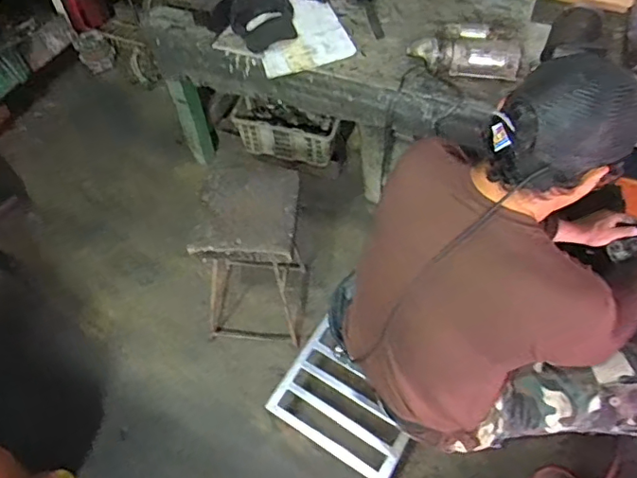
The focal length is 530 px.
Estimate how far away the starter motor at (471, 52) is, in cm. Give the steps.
Opposite edges: (408, 49), (522, 53)
Real size: about 29.5 cm
Size in the image = sqrt((522 - 408)^2 + (53 - 49)^2) = 114 px
Depth = focal length * real size / size in the image = 530 * 29.5 / 114 = 137.1 cm
